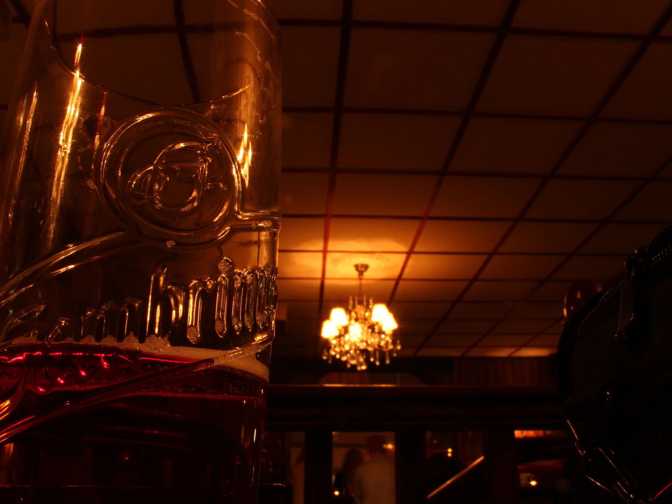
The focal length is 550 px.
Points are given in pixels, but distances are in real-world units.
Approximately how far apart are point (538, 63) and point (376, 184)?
4.62 ft

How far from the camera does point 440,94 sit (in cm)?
301

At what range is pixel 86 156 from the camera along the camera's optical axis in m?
0.28

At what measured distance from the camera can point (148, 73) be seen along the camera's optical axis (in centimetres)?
30

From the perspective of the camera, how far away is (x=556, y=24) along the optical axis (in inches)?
102

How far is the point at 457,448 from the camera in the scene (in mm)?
9444

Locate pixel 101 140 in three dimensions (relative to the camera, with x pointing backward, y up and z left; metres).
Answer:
(-0.29, 0.06, 0.12)

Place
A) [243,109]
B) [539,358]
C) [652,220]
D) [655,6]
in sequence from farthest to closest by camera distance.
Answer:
[539,358] → [652,220] → [655,6] → [243,109]

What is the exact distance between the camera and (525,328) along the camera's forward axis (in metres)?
7.60

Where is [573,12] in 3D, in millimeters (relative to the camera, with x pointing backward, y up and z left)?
(-2519, 1092, -1084)

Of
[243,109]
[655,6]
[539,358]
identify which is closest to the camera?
[243,109]

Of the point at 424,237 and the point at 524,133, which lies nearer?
the point at 524,133

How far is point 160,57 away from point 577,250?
17.2ft

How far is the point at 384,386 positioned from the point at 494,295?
550 cm

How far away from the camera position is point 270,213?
33 cm

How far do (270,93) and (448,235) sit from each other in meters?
4.49

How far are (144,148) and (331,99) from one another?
2834 millimetres

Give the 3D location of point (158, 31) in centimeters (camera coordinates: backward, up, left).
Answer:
(-32, 13, 10)

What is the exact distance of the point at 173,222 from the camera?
29 cm

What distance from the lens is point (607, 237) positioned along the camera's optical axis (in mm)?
4763

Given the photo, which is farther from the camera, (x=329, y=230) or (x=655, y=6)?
(x=329, y=230)

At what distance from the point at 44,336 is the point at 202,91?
15cm

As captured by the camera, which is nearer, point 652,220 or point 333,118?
point 333,118
